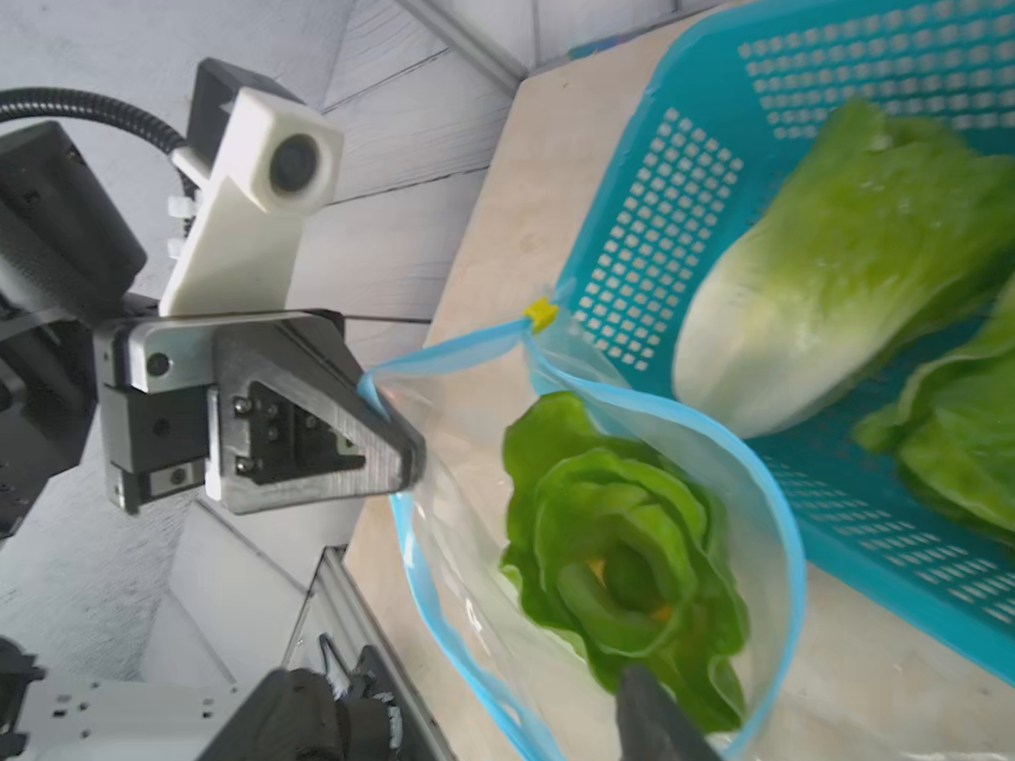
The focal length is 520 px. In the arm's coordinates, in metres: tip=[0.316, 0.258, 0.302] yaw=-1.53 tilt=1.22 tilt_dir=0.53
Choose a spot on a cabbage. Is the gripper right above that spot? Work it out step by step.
Cabbage: at (882, 246)
Spot straight below the gripper: (935, 694)
Error right in the picture ≈ 0.062 m (as if seen from straight overhead; perspective puts the point's pixel left of the landing spot)
Error up in the picture ≈ 0.164 m
Picture right, in the arm's axes = (cos(yaw), sin(yaw)) = (cos(-1.53), sin(-1.53)) = (0.041, -0.999)
Picture up, in the arm's axes = (-sin(yaw), cos(yaw)) = (0.999, 0.041)
Move = error right × picture right + error up × picture up = 0.062 × (0.041, -0.999) + 0.164 × (0.999, 0.041) = (0.166, -0.055) m
Target = tip + move = (0.316, 0.258) + (0.166, -0.055) = (0.482, 0.203) m
Length of the move = √(0.166² + (-0.055)²) = 0.175 m
Lined up (within 0.02 m)? 0.175 ≥ 0.02, so no
